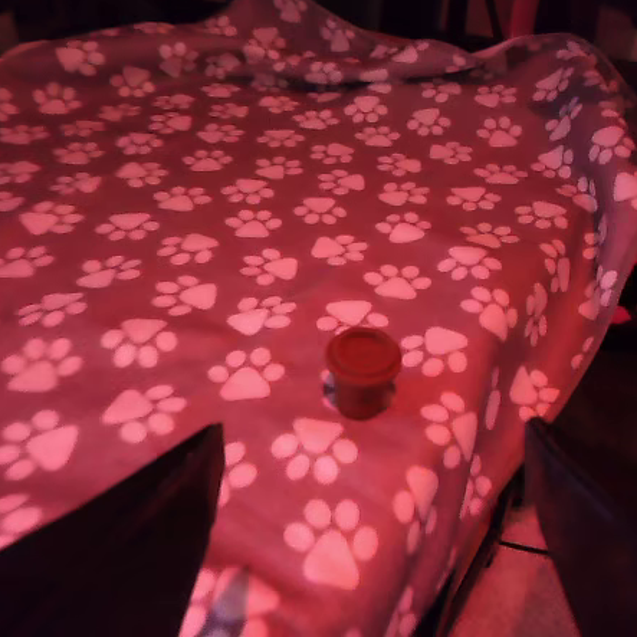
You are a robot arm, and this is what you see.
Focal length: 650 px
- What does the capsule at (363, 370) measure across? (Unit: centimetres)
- 2.5cm
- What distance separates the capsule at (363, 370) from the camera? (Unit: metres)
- 0.249m
